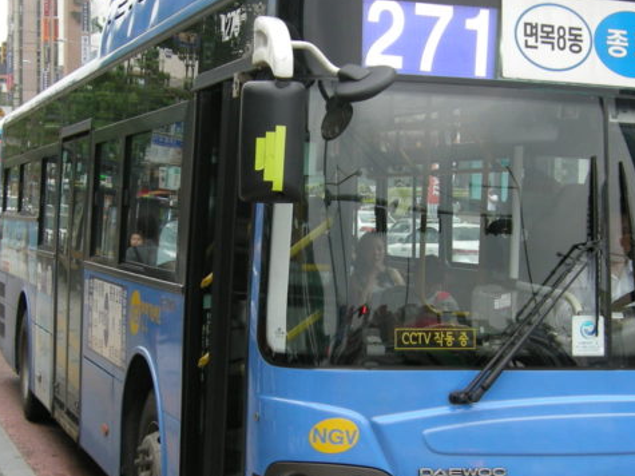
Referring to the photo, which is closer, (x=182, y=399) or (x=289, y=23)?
(x=289, y=23)

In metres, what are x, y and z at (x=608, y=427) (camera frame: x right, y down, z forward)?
(1.06, 0.68, 4.57)

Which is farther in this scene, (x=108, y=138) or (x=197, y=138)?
(x=108, y=138)

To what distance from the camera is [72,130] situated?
9074 millimetres

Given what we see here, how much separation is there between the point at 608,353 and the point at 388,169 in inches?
41.8

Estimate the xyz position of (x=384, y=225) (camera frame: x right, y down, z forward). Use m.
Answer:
(0.24, -0.04, 4.56)

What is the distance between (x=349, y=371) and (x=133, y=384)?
260cm

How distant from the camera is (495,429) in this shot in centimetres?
446

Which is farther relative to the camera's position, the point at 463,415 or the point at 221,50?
the point at 221,50

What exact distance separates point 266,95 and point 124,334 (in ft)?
9.65

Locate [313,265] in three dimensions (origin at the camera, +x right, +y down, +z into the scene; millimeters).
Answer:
(-14, 97, 4518)

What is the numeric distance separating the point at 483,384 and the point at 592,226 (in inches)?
28.8

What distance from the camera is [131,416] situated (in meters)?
6.85

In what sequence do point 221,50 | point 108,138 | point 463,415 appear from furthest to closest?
point 108,138, point 221,50, point 463,415

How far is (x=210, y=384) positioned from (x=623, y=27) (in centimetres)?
210

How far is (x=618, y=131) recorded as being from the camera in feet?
15.6

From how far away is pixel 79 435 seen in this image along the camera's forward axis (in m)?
8.34

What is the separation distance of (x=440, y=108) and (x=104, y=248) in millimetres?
3528

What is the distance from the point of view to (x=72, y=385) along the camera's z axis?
873 cm

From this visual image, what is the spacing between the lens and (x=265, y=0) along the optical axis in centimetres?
489

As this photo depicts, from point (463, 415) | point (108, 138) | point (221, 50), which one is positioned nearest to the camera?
point (463, 415)

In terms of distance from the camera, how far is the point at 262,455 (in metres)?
4.54

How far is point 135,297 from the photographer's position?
6655 mm
